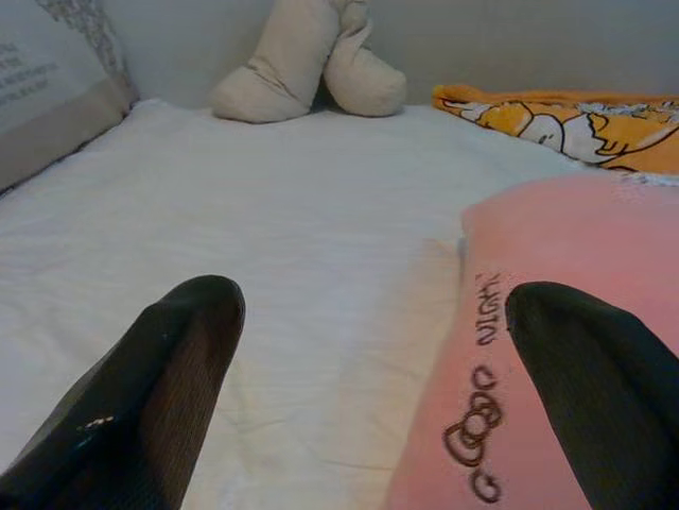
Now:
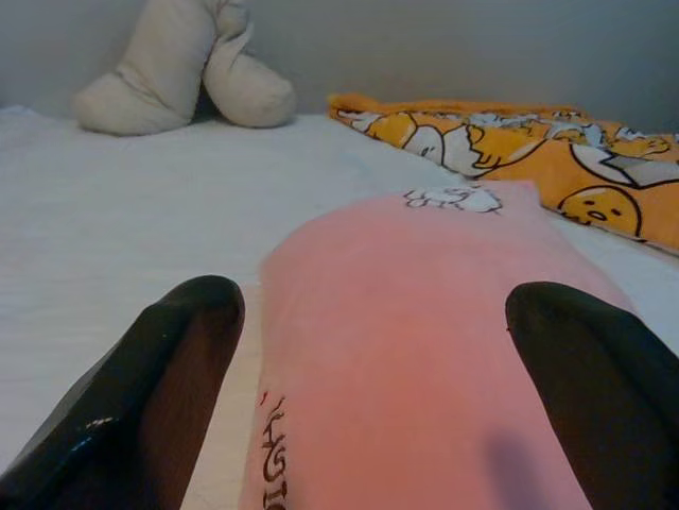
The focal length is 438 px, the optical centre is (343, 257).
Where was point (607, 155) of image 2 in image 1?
out of view
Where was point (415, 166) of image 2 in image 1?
[537, 153]
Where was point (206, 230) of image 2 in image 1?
[366, 204]
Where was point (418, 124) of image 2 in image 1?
[534, 113]
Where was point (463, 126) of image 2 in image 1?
[583, 115]
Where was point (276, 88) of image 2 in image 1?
[393, 80]
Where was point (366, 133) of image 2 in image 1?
[477, 122]
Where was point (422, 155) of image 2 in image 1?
[540, 143]
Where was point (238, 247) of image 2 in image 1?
[400, 219]
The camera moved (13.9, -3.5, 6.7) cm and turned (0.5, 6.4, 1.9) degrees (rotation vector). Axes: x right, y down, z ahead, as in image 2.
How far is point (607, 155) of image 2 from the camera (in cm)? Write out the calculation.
In image 1: out of view, so can't triangulate
Estimated depth ≈ 64.9 cm
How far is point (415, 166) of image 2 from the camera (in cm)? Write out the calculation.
In image 1: (537, 153)
Lens distortion: small
Without the rotation = (537, 153) rotated by (-0.5, -6.4, -1.9) degrees = (477, 156)
Shift in x = 477 - 415 = 62 px
Pixels from centre = 477 - 343 = 134 px
Depth = (focal length · move right - pixels from centre · move ahead) / shift = (438 · 13.9 - 134 · 6.7) / 62 = (6088.2 - 897.8) / 62 = 5190.4 / 62 = 83.7 cm
